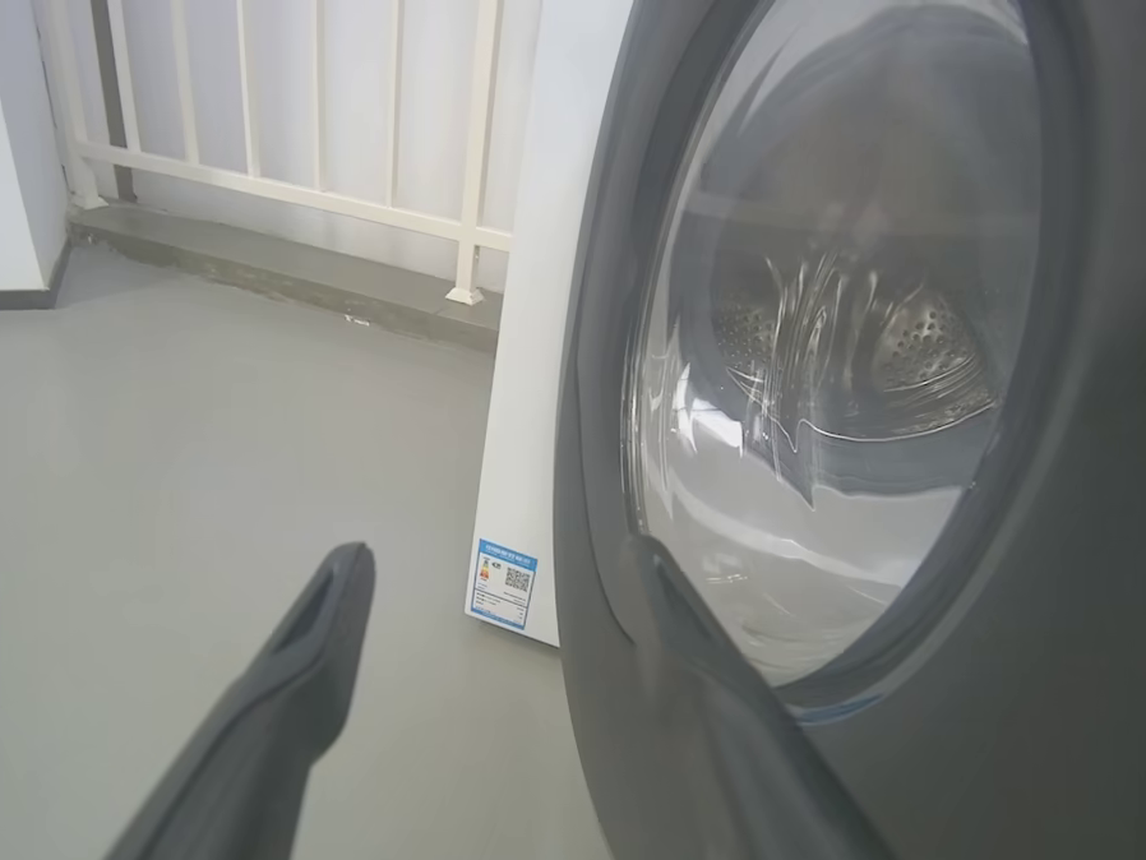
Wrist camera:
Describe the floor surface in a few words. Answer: Smooth, plain grey floor
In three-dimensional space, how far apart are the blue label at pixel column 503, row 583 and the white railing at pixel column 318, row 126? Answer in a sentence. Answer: They're about 43 in apart.
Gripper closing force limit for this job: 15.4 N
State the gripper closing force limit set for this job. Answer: The gripper closing force limit is 15.4 N.
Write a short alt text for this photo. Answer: A gripper reaches toward the dark round door of a front-loading washing machine near a pale railing.
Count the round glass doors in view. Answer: There is one round glass door.
